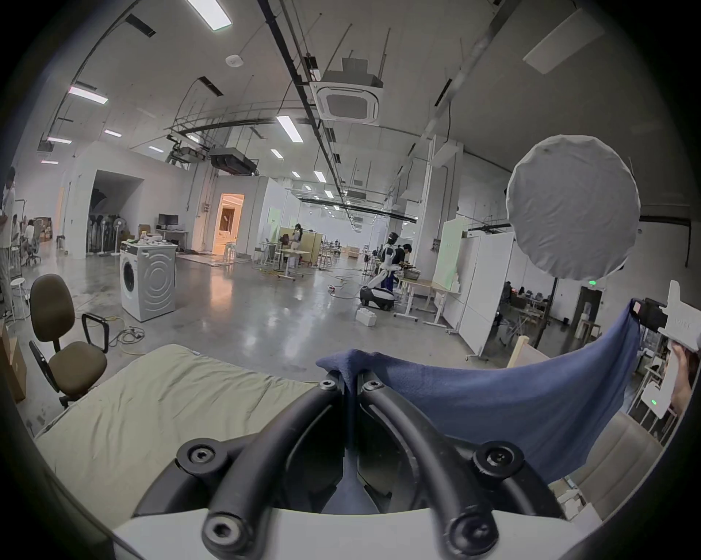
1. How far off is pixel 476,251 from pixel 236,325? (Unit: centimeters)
approximately 378.4cm
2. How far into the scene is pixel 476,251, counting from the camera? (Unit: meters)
approximately 3.095m
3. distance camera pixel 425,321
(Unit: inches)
approximately 150.4in
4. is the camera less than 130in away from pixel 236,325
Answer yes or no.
yes
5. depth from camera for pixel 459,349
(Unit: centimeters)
approximately 274.3cm
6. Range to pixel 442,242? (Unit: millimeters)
approximately 4227mm
